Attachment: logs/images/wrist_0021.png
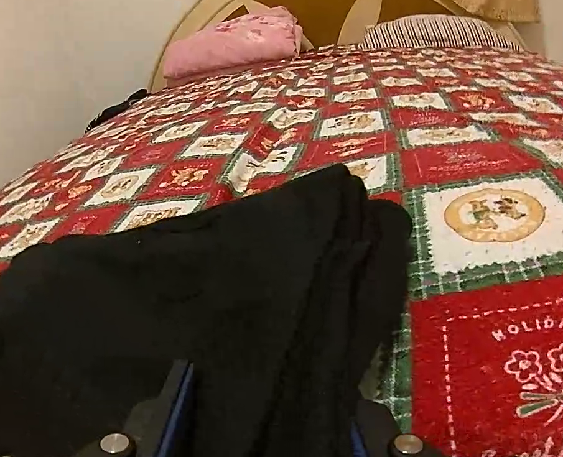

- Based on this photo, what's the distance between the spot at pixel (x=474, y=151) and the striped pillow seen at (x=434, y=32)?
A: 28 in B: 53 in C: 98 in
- B
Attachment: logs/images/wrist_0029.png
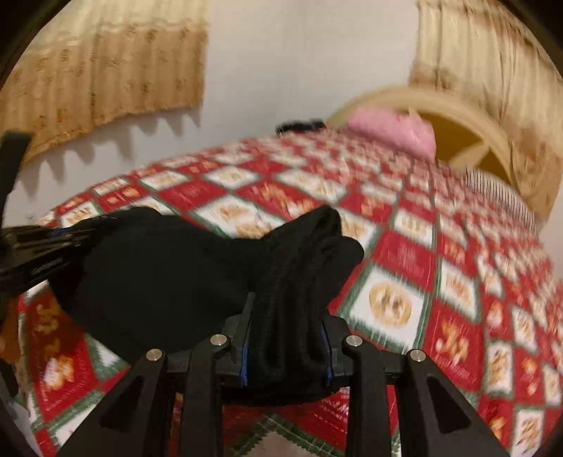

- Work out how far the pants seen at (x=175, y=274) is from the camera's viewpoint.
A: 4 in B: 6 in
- B
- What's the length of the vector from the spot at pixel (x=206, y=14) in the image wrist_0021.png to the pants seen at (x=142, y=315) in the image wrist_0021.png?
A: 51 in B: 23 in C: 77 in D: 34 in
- C
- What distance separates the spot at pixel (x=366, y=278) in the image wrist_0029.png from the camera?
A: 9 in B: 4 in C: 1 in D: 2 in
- A
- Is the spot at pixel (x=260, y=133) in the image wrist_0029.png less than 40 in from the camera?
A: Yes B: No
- B
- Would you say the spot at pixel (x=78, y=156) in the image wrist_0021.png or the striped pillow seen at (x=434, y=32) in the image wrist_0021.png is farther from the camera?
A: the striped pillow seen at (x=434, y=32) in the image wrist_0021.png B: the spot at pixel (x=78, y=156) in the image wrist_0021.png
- A
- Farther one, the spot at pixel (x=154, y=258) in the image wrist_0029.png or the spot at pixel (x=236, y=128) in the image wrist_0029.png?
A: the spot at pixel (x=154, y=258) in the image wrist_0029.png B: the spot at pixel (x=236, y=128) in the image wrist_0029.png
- B
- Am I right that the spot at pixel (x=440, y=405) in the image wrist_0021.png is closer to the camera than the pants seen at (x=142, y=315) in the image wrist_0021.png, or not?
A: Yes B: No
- A
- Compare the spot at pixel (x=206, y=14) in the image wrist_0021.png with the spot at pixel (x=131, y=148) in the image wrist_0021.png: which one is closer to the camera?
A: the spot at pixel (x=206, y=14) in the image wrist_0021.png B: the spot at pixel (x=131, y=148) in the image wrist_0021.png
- B
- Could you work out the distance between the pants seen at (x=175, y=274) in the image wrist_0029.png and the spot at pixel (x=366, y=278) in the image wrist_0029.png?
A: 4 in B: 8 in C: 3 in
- B
